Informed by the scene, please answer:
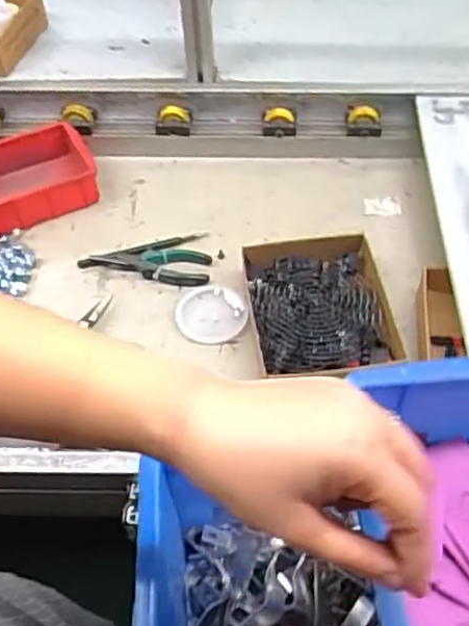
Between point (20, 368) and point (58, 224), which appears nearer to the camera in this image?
point (20, 368)

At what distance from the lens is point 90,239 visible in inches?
35.52

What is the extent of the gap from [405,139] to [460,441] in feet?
2.174

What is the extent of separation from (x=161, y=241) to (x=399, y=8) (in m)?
0.604

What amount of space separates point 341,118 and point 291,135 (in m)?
0.081

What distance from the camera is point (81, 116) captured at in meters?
0.967

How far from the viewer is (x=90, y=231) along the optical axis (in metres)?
0.912

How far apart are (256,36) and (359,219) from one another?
15.21 inches

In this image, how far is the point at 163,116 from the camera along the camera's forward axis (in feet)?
3.209

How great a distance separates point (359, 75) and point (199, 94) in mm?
249

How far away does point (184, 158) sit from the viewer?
0.987 metres

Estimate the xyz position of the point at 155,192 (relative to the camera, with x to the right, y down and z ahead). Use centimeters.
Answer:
(-11.8, -18.0, 96.0)

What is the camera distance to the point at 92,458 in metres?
0.582

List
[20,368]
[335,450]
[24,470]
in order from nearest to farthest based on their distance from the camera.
[335,450]
[20,368]
[24,470]

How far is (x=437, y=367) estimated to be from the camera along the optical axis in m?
0.371

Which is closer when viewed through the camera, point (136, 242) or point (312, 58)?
point (136, 242)

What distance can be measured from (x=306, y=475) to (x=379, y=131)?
817 mm

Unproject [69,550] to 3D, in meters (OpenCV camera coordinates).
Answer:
(-0.311, 0.447, 1.159)

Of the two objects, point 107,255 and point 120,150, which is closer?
point 107,255

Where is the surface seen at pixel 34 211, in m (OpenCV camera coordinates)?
(-0.279, -0.141, 0.900)

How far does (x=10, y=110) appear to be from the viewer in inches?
39.66

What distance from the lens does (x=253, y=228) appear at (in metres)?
0.898

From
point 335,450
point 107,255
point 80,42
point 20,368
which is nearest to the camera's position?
point 335,450
